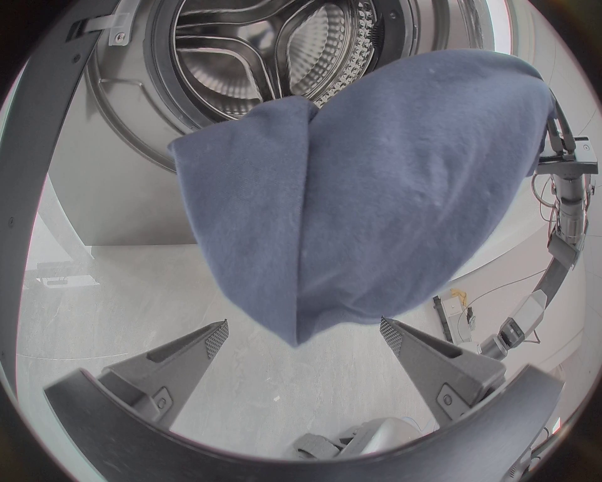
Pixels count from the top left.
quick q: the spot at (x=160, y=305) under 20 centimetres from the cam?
No.
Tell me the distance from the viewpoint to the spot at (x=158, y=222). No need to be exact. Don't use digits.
Twenty-five centimetres.
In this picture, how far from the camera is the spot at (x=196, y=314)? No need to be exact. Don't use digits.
Thirty-one centimetres.
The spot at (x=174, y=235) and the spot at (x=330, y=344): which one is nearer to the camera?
The spot at (x=174, y=235).
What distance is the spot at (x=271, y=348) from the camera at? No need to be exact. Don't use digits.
Thirty-eight centimetres.
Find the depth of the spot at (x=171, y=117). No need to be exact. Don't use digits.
Twelve centimetres.
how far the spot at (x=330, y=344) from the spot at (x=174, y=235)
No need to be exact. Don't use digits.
Fifty-seven centimetres.
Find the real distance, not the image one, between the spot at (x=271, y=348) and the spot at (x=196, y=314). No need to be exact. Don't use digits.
Twenty-one centimetres.
